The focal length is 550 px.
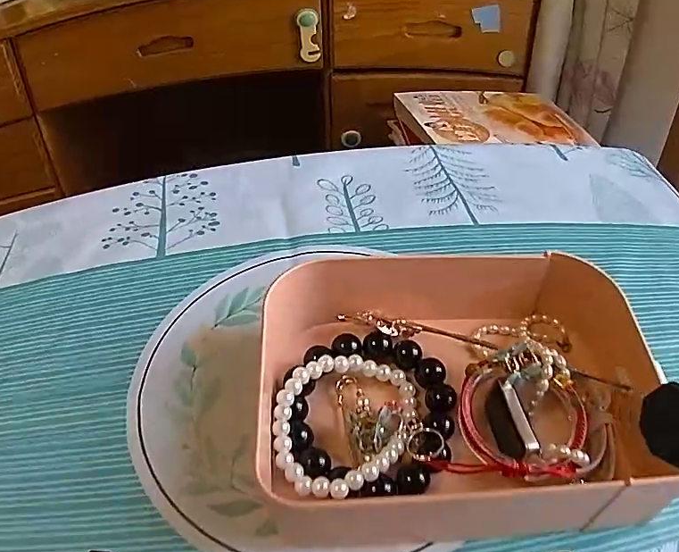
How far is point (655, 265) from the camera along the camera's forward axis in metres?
0.345

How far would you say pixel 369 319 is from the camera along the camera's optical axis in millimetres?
279

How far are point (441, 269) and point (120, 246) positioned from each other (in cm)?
21.8

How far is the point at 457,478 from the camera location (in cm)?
22.0

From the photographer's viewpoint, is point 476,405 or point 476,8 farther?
point 476,8

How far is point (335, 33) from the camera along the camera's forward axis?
81.3cm

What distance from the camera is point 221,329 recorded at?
11.73 inches

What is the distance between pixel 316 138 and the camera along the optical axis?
3.339ft

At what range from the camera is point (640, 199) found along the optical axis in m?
0.406

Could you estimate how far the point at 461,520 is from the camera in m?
0.190

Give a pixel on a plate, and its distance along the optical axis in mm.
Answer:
[166,467], 235 mm

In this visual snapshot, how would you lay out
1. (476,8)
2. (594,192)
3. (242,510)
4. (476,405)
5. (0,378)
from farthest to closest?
(476,8), (594,192), (0,378), (476,405), (242,510)

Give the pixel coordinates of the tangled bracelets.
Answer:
(362, 422)

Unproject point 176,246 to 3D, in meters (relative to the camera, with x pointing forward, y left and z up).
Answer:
(0.352, 0.106, 0.022)

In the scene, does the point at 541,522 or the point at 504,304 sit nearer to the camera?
the point at 541,522

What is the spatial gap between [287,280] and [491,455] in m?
0.123

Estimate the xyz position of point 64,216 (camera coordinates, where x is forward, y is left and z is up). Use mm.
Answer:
(390, 210, 56)

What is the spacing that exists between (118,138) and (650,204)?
0.963 metres

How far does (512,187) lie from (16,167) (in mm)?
871

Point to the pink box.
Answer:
(451, 512)
